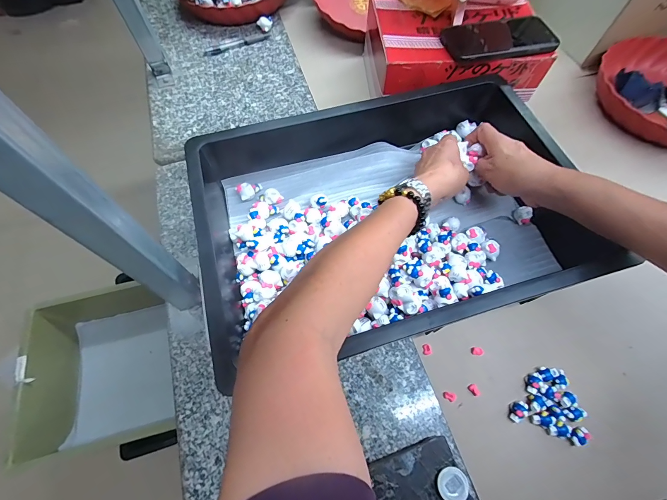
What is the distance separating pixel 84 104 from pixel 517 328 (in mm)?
2785

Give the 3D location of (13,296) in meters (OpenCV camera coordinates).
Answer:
(-1.217, 0.175, 1.210)

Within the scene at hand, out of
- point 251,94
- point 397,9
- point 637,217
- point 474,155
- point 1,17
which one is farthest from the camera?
point 1,17

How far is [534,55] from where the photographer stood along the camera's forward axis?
44.3 centimetres

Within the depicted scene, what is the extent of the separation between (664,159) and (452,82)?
1.397 ft

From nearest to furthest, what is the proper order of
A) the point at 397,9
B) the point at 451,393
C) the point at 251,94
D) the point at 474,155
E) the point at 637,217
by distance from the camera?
the point at 637,217 < the point at 451,393 < the point at 474,155 < the point at 397,9 < the point at 251,94

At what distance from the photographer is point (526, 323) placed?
414 mm

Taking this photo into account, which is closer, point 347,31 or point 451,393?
point 451,393

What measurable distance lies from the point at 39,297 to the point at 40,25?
1687 mm

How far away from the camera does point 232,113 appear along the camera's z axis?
0.55 m

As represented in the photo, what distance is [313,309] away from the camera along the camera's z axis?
0.737 feet

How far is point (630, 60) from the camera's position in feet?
1.89

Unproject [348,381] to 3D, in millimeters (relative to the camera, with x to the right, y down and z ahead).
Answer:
(18, 151, 366)

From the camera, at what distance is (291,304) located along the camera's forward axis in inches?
8.97

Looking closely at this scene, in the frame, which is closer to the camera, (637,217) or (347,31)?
(637,217)

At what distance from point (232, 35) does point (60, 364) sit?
0.88 m

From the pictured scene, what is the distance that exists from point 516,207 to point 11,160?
0.52m

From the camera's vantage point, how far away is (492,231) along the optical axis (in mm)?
440

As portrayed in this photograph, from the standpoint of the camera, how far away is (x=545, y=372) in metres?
0.36

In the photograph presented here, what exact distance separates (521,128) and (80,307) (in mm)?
1092

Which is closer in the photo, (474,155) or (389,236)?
(389,236)

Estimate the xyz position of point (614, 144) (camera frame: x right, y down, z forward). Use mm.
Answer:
(521, -195, 588)

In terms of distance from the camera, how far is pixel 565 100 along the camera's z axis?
640 millimetres
